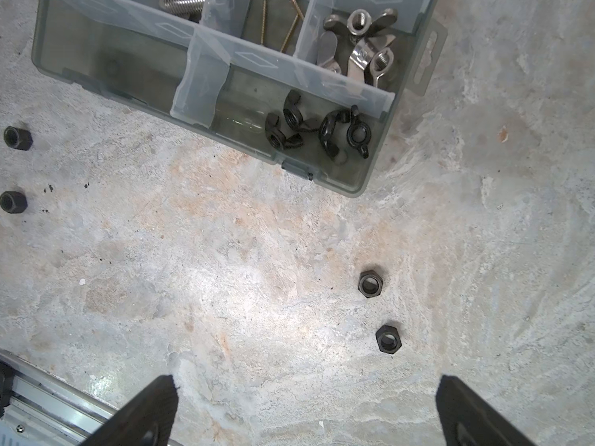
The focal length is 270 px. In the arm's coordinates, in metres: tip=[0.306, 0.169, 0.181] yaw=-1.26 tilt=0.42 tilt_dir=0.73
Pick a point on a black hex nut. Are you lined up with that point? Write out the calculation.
Black hex nut: at (388, 337)
Going straight down, the gripper lands at: (332, 278)
Offset right in the image ≈ 0.052 m
Offset up in the image ≈ -0.050 m
Image right, in the arm's axes = (cos(yaw), sin(yaw)) = (cos(-1.26), sin(-1.26)) = (0.306, -0.952)
Image up, in the arm's axes = (-sin(yaw), cos(yaw)) = (0.952, 0.306)
Move = offset right × image right + offset up × image up = 0.052 × (0.306, -0.952) + (-0.050) × (0.952, 0.306) = (-0.032, -0.065) m
New position = tip + move = (0.306, 0.169) + (-0.032, -0.065) = (0.274, 0.104) m
Distance to move = √((-0.032)² + (-0.065)²) = 0.072 m
Lined up (within 0.02 m)? 0.072 ≥ 0.02, so no
